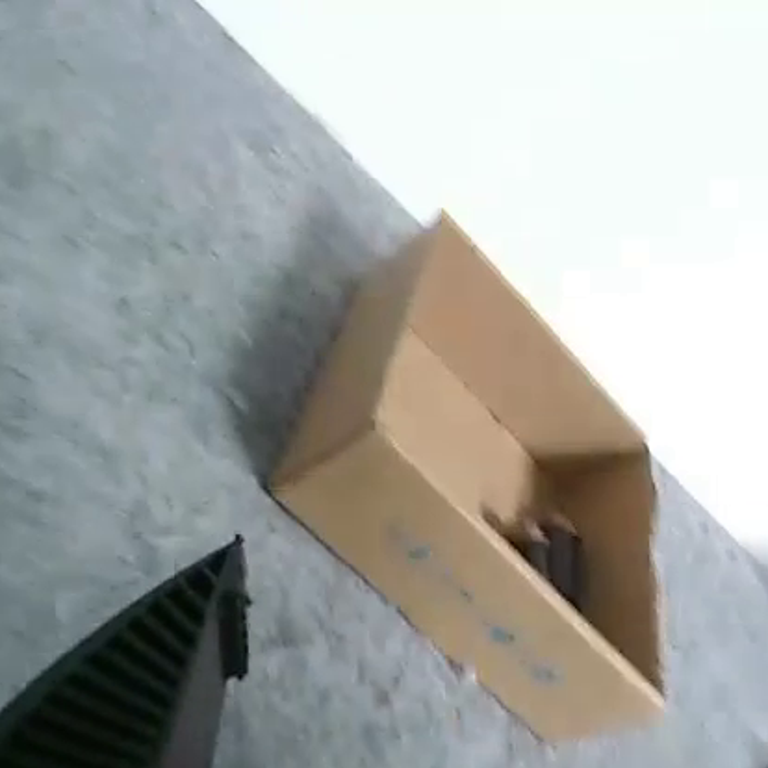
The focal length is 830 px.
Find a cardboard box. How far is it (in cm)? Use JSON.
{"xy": [451, 425], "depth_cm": 37.7}
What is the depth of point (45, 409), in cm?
23.2
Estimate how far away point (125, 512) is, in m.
0.234
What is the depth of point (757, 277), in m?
0.446
